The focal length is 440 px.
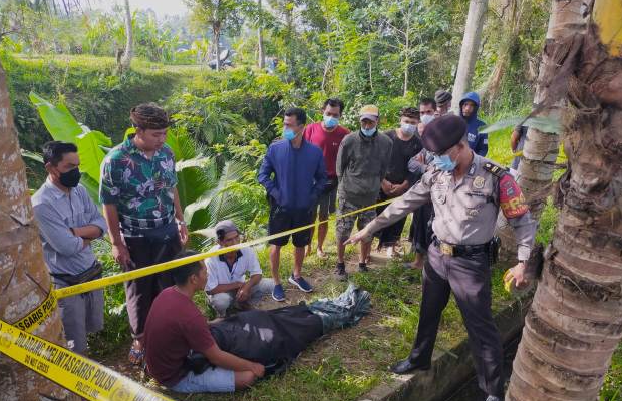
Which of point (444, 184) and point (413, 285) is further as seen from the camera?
point (413, 285)

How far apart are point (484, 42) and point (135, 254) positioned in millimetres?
9901

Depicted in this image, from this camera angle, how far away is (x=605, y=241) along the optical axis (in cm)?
146

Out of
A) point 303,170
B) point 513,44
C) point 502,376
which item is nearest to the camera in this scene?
point 502,376

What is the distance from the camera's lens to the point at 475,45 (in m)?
5.74

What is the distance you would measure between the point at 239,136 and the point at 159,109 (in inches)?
317

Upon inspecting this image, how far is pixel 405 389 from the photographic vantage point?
312cm

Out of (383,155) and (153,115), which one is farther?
(383,155)

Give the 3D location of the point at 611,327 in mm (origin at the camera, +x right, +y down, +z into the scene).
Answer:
(1058, 447, 1571)

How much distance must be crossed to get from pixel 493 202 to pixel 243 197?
4.14 meters

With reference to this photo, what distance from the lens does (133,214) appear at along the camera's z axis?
315 cm

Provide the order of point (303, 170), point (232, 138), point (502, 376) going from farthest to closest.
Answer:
point (232, 138), point (303, 170), point (502, 376)

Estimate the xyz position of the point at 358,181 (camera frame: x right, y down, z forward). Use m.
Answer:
(0.46, -0.18, 4.33)

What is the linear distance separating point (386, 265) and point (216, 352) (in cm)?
253

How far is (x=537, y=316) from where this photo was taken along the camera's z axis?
1.69 metres

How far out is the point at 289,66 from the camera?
13033 mm

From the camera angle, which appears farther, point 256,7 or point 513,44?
point 256,7

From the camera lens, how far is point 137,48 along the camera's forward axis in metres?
18.6

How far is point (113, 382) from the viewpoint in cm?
139

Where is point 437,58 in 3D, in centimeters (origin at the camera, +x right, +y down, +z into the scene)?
(301, -337, 1060)

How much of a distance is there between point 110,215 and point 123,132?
34.6ft

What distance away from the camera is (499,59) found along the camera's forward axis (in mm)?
8926

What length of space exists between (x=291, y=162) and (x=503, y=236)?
7.87ft
